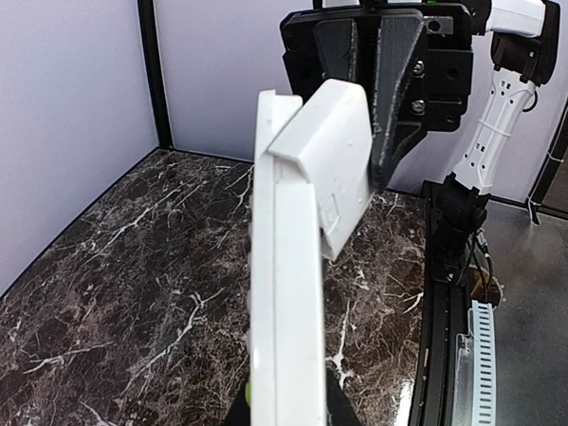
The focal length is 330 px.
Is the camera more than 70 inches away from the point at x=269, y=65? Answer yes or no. No.
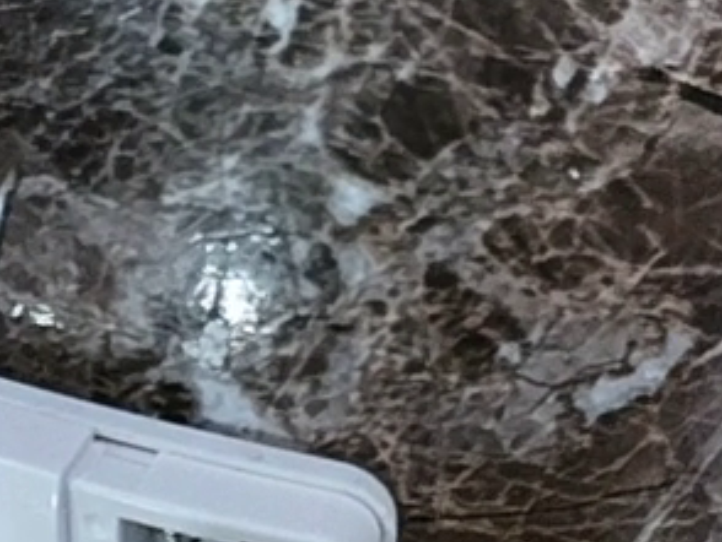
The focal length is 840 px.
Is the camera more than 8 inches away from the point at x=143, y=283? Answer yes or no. No.
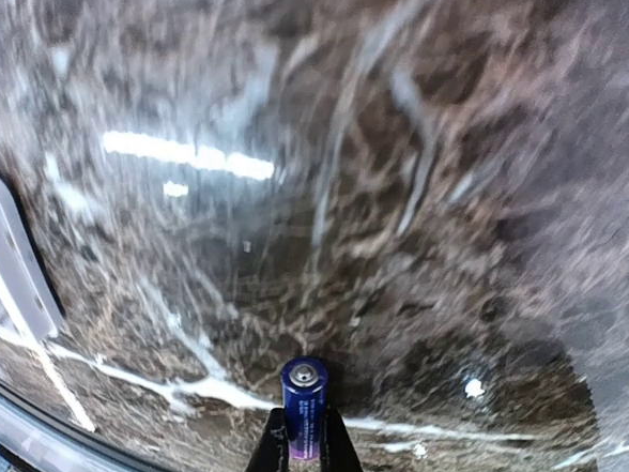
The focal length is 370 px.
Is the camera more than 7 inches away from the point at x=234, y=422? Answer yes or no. No.
